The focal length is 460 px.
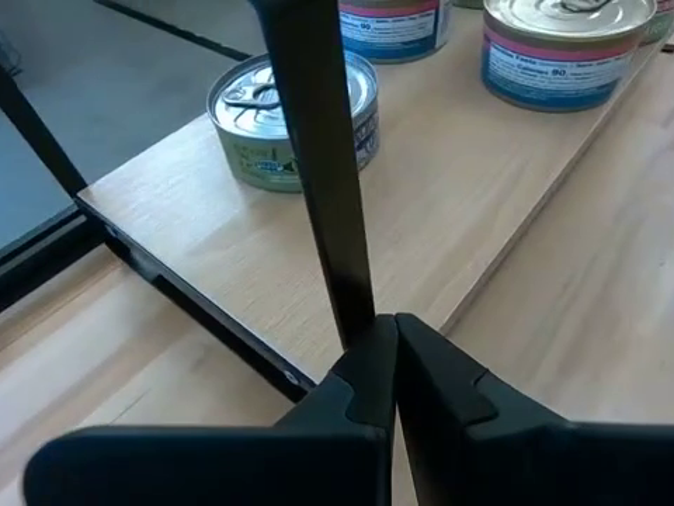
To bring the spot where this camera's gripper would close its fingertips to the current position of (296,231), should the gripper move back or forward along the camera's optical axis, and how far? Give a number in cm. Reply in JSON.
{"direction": "forward", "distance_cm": 10.2}

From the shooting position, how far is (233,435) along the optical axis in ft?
0.12

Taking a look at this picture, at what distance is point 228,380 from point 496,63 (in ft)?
0.71

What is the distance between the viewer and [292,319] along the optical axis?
7.11 inches

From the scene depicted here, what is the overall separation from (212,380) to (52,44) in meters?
3.10

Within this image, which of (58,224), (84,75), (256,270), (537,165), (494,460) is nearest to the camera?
(494,460)

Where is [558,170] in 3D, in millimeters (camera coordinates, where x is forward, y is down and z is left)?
(217, -40, -108)

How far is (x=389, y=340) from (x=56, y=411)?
0.20 m

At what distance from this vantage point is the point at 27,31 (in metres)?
2.76

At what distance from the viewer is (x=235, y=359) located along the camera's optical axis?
0.22m

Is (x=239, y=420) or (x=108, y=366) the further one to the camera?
(x=108, y=366)

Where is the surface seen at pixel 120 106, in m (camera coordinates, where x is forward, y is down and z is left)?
(2.091, -0.662, 0.977)

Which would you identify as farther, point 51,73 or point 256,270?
point 51,73

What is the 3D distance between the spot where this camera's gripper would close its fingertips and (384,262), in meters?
0.09

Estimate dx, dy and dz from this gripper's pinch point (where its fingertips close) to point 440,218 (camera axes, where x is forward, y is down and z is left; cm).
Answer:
(9.7, -3.6, -3.2)

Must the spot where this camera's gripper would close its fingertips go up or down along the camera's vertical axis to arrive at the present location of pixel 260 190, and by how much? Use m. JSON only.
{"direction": "up", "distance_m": 0.052}

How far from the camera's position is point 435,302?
17.8cm

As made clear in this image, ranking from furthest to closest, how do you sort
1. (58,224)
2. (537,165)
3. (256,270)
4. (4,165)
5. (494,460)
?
(4,165), (58,224), (537,165), (256,270), (494,460)

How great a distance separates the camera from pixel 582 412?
18.5cm

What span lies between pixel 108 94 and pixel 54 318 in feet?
7.42

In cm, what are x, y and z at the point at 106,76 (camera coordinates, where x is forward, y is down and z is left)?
(229.3, -87.1, 114.1)

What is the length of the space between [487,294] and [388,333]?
0.499 feet

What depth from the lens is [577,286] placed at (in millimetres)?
225

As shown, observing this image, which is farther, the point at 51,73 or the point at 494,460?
the point at 51,73

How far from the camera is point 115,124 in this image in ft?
6.51

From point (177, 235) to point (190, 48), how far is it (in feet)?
8.24

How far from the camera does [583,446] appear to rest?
0.03 meters
